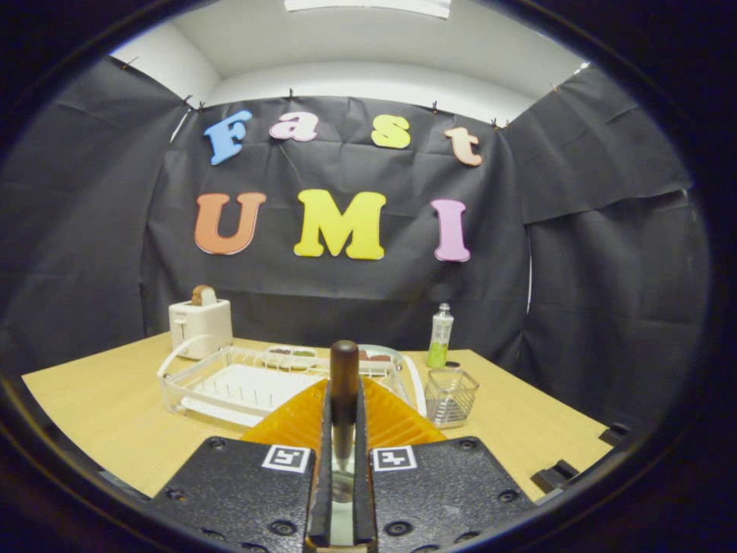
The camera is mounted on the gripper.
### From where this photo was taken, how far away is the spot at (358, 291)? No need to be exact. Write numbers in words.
nine hundred forty millimetres

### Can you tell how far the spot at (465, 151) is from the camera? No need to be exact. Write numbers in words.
one thousand forty-nine millimetres

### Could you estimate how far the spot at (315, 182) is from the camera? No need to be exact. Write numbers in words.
nine hundred forty-four millimetres

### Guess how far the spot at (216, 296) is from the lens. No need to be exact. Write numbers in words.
eight hundred fifty-seven millimetres

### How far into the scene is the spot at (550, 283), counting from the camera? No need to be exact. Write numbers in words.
eight hundred seventy-nine millimetres

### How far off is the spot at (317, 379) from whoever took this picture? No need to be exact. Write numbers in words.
four hundred ninety millimetres

